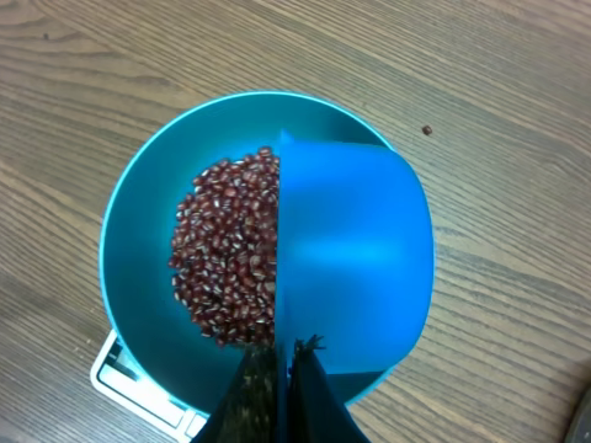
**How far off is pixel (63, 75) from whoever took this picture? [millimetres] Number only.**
314

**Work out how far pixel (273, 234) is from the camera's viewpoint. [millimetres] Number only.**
250

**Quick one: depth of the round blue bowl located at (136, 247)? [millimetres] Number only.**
219

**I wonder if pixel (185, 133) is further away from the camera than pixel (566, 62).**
No

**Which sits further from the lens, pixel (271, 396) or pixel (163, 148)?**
pixel (163, 148)

